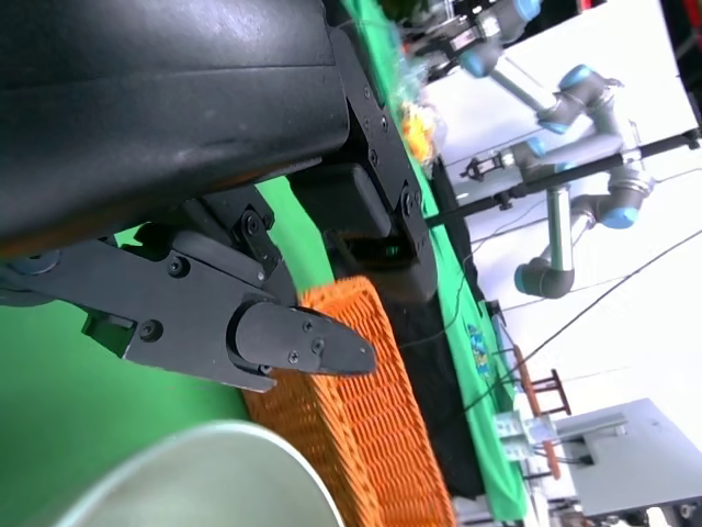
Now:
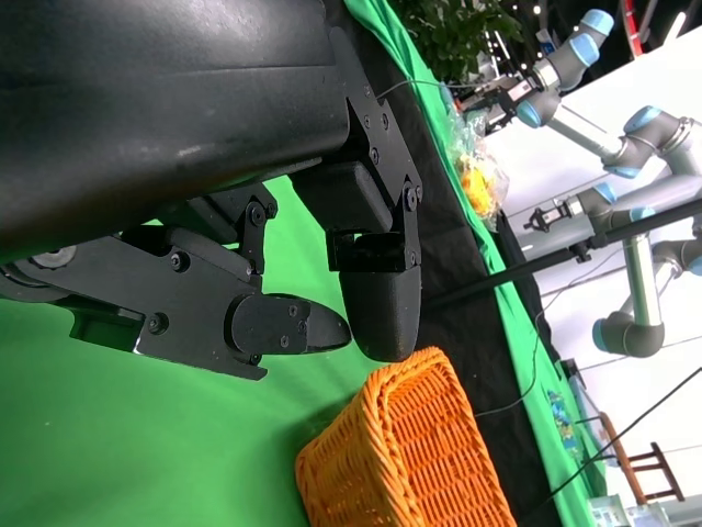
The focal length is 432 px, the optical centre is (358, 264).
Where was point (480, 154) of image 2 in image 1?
[422, 101]
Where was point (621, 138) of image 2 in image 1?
[555, 95]
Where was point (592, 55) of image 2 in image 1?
[533, 10]
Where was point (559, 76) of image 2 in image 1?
[501, 28]
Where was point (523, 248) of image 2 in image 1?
[459, 196]
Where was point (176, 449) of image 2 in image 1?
hidden
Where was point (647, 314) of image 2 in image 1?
[561, 260]
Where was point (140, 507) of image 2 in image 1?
[109, 395]
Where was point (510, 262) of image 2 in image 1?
[443, 208]
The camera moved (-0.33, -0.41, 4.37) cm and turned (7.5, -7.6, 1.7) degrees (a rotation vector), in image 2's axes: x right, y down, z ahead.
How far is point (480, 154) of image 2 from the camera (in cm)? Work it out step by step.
In image 1: (422, 101)
Lens distortion: small
With the camera's turn undone = (422, 101) rotated by (-7.5, 7.6, -1.7) degrees = (474, 157)
Disparity in x = 474 - 480 = -6 px, too small to triangulate
Estimated depth ≈ 96.7 cm
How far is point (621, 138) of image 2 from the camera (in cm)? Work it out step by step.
In image 1: (555, 95)
Lens distortion: small
With the camera's turn undone = (555, 95) rotated by (-7.5, 7.6, -1.7) degrees = (614, 141)
Disparity in x = 614 - 621 = -7 px, too small to triangulate
Estimated depth ≈ 146.6 cm
